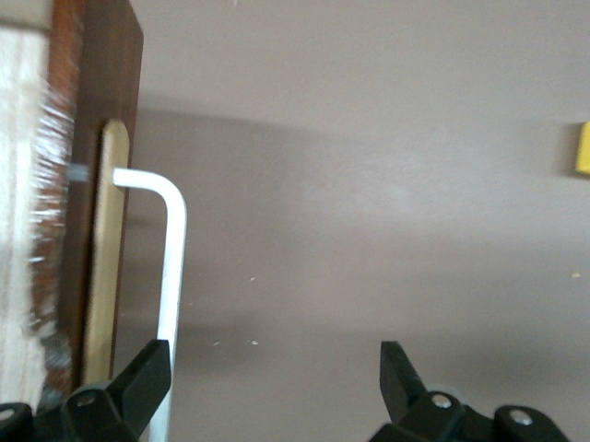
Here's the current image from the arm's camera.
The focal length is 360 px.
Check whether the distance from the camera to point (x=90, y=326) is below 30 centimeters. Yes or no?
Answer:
Yes
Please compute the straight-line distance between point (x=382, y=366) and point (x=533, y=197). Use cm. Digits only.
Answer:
27.9
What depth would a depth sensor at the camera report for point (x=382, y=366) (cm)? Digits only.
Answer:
14.9
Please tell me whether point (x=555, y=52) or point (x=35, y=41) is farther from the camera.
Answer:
point (x=555, y=52)
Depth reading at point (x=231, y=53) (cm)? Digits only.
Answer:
30.0
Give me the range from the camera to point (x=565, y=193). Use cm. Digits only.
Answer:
34.1
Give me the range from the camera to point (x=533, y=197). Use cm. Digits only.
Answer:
33.7
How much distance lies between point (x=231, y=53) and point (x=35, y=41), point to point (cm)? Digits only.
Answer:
20.4
